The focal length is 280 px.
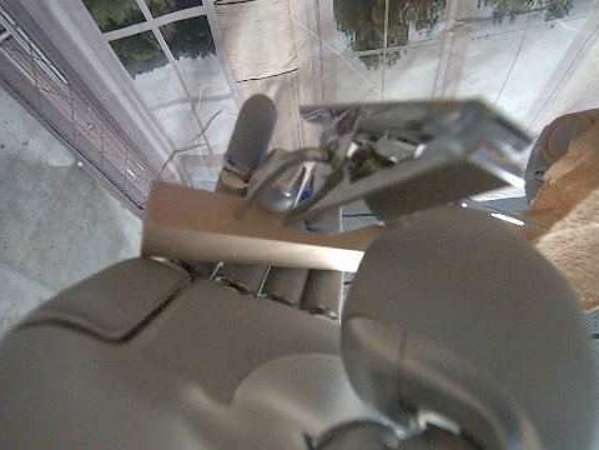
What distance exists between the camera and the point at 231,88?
0.51 meters

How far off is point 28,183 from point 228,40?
1.720 feet

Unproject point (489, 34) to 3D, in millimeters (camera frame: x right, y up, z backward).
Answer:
(274, 253, -416)

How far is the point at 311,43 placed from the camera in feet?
1.48

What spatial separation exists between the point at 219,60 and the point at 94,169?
38.5cm

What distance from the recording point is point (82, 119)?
0.53 metres

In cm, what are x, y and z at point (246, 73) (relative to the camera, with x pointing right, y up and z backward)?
(-9.2, 24.1, -48.4)

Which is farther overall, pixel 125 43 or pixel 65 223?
pixel 65 223

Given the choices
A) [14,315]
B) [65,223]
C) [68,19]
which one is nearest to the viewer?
[68,19]

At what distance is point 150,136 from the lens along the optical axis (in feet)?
1.94

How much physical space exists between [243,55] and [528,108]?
0.51 meters

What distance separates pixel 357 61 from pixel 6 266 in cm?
72.4

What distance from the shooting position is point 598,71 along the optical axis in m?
0.47

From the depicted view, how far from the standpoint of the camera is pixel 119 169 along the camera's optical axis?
0.63 m

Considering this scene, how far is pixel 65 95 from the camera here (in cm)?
48.7

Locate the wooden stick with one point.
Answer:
(251, 228)

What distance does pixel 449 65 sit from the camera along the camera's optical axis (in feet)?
1.45

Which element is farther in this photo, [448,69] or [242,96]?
[242,96]
